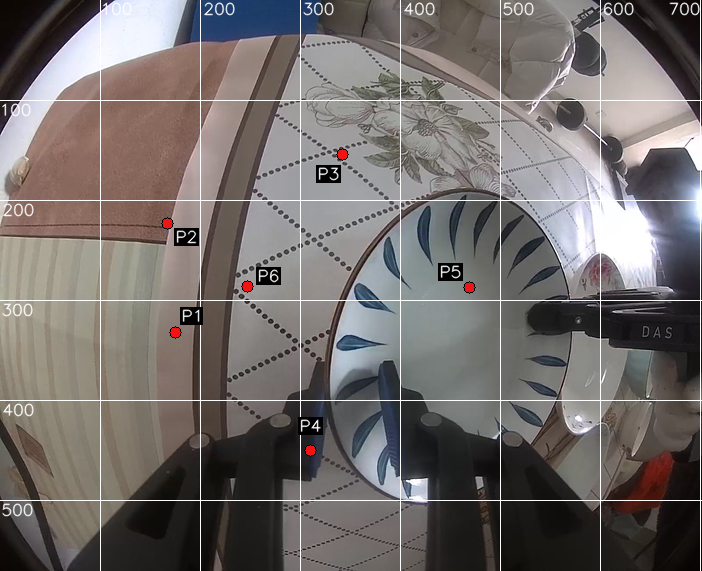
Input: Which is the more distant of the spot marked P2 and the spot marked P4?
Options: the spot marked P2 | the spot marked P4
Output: the spot marked P2
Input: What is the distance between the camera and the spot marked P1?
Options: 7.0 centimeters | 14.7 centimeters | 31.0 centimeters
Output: 14.7 centimeters
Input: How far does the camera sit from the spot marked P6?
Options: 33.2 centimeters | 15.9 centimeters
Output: 15.9 centimeters
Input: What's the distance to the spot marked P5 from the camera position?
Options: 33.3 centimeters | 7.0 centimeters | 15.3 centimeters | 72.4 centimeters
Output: 15.3 centimeters
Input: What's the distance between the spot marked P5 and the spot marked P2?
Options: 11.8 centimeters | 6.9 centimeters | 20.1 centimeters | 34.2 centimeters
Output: 20.1 centimeters
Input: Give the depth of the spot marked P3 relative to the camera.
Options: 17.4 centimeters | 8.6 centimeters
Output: 17.4 centimeters
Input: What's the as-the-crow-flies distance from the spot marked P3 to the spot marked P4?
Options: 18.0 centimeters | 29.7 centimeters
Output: 18.0 centimeters
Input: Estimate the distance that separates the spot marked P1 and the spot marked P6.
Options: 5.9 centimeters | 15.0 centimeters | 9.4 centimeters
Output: 5.9 centimeters
